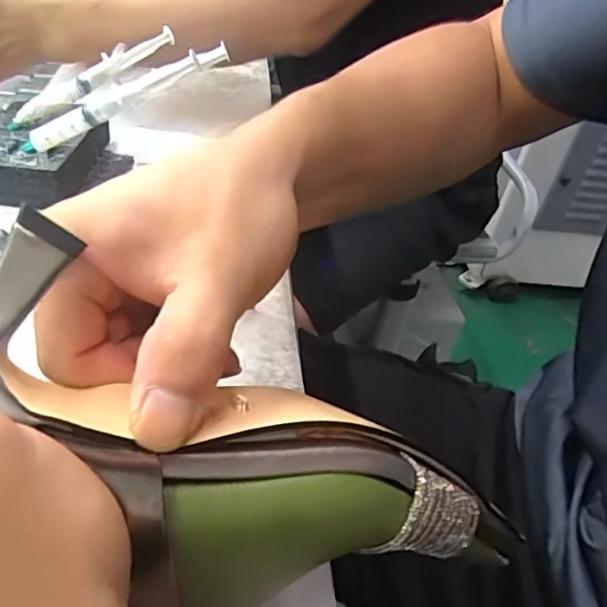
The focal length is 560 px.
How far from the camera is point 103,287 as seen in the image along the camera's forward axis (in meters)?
0.188

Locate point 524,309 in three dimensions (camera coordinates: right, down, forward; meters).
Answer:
(0.619, 0.015, 1.666)

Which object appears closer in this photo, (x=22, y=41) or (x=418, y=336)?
(x=22, y=41)

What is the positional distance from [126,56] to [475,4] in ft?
1.526

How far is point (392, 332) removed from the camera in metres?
1.119

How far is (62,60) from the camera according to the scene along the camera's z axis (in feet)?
1.640

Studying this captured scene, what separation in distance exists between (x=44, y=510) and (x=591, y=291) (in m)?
0.340

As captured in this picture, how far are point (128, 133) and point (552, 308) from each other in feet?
4.744

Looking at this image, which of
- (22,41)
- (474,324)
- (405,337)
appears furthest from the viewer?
(474,324)

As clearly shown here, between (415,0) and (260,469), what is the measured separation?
63.4 centimetres

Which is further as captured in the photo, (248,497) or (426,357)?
(426,357)

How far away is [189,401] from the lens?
6.34 inches

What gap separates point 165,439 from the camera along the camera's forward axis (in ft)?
0.517

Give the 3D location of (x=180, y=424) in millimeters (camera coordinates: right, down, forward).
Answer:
(-36, 35, 160)

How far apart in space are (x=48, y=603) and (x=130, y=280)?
0.327ft

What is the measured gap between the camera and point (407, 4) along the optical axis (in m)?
0.642

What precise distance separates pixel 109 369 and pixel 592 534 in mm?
281

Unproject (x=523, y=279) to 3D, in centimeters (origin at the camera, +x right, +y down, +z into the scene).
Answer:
(62.4, -7.1, 168.3)

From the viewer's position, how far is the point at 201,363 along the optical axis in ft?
0.526

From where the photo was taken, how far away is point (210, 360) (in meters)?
0.162

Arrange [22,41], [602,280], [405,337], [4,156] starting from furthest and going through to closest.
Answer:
[405,337]
[22,41]
[4,156]
[602,280]

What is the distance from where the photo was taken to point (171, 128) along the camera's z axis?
21.95 inches

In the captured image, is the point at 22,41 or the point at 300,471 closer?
the point at 300,471
